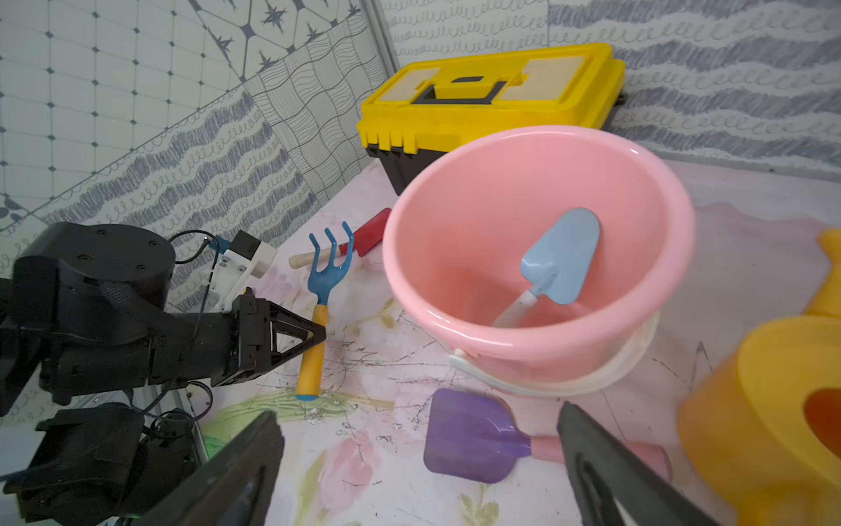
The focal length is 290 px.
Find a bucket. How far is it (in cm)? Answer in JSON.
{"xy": [454, 255], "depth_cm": 35.5}
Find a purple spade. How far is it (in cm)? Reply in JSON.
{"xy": [469, 437], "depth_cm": 29.8}
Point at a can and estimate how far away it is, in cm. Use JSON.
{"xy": [751, 400], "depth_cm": 16.8}
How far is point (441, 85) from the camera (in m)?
0.432
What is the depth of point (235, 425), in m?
0.402
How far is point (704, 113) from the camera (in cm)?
41.3
